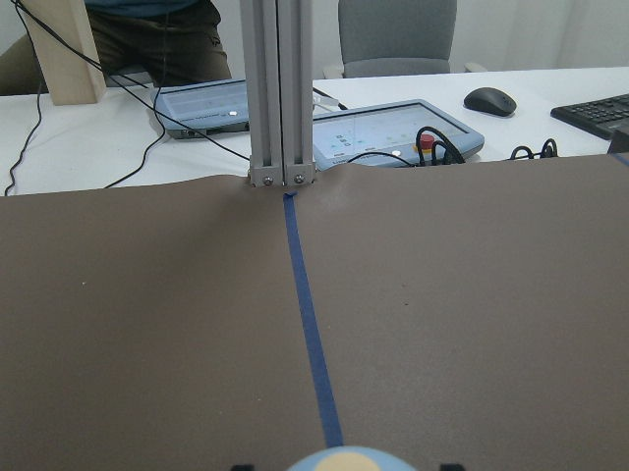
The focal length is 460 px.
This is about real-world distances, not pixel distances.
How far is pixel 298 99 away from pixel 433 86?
724 mm

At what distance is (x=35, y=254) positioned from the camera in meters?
0.393

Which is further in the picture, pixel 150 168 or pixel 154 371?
pixel 150 168

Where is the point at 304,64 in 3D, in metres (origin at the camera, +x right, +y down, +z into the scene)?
(-0.010, -0.167, 0.438)

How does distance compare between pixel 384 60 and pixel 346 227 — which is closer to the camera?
pixel 346 227

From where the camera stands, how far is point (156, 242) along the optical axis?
0.408 m

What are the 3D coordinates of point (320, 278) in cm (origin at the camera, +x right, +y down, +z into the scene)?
(0.5, 3.3, 37.0)

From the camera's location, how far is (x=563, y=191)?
481mm

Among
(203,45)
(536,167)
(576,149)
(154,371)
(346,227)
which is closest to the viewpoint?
(154,371)

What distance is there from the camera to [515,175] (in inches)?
20.12

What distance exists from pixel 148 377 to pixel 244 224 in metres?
0.177

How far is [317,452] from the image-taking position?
9.96 inches

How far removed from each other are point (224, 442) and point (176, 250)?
0.189 meters

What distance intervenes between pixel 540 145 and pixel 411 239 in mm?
552

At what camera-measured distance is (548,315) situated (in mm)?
337

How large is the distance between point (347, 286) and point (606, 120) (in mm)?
795

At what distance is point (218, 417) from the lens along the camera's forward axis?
0.270 meters

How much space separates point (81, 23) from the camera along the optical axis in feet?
3.074

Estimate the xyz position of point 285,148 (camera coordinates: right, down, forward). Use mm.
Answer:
(-30, -92, 471)

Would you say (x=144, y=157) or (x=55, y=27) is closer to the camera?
(x=144, y=157)

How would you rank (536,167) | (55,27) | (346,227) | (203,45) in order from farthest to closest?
(203,45) → (55,27) → (536,167) → (346,227)

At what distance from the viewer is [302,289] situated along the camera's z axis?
1.178 ft
